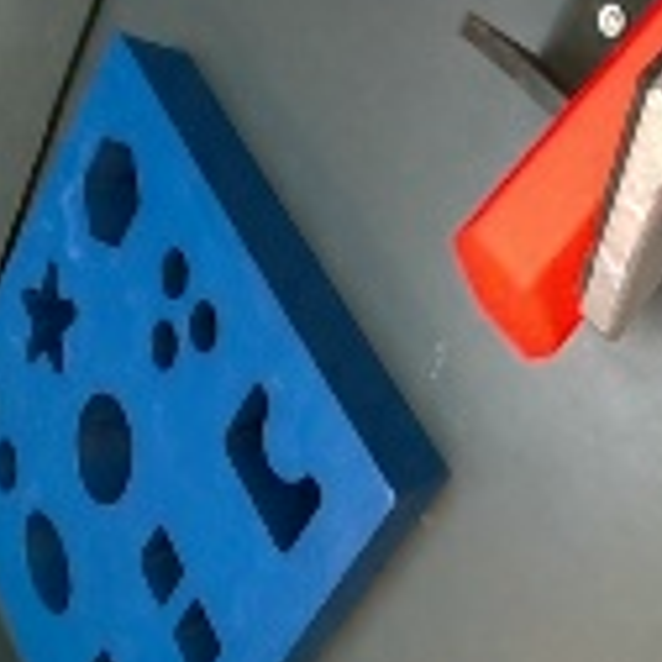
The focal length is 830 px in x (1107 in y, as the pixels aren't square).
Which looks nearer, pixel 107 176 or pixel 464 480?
pixel 464 480

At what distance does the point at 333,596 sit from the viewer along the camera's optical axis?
0.358m

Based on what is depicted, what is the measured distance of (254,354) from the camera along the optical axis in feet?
1.208

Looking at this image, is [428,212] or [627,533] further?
[428,212]

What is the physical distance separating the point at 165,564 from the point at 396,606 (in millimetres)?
117

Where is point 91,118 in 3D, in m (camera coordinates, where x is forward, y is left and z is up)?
(0.425, 0.123, 0.083)

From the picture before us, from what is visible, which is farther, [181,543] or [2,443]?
[2,443]

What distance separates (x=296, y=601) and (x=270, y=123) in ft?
0.587

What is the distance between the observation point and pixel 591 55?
32.1cm

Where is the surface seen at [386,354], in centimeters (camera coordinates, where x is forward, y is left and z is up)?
(38.8, -2.6, -0.8)

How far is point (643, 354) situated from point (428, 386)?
0.318 ft

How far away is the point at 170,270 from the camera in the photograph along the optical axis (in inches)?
15.91

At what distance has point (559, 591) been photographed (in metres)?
0.345

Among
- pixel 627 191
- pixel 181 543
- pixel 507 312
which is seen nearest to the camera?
pixel 627 191

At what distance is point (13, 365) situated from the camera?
0.466m

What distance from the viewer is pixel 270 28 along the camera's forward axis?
0.420 metres

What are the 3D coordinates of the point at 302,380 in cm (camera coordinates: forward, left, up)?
(35.4, 1.2, -1.5)

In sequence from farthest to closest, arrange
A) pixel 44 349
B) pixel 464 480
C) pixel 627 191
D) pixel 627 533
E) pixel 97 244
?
1. pixel 44 349
2. pixel 97 244
3. pixel 464 480
4. pixel 627 533
5. pixel 627 191

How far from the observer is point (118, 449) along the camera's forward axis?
1.496ft

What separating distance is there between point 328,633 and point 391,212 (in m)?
0.151

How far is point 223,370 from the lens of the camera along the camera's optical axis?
37.9 cm

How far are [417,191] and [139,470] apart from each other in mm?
170

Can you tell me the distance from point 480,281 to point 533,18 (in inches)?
5.45
